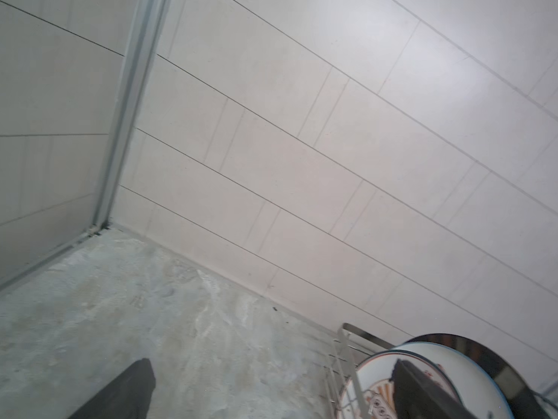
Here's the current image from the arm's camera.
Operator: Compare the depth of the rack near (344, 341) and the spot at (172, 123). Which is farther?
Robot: spot at (172, 123)
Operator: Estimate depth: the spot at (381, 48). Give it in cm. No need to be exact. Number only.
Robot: 47
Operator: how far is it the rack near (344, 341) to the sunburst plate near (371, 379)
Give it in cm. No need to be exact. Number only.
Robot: 7
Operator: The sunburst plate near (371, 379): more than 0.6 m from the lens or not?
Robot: no
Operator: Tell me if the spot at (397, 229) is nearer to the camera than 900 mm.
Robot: yes
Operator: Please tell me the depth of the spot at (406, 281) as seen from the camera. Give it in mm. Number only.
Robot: 604
